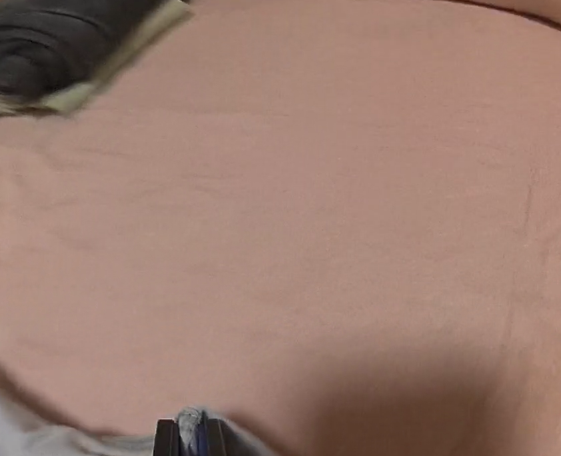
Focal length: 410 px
Question: Give the range difference of the spot at (134, 55) relative to the spot at (508, 389).
Answer: Around 21.5 cm.

Question: How far away does the spot at (98, 241) sit from the point where this was shot?
Answer: Around 21.7 cm.

Question: Which would the camera see as farther away: the spot at (518, 371) or the spot at (29, 223)?
Answer: The spot at (29, 223).

Question: What is the distance between the camera and the spot at (372, 387)?
Answer: Around 14.1 cm.

Question: Between the spot at (508, 389) and the spot at (372, 387), what's the distance?
Answer: Around 5.4 cm.

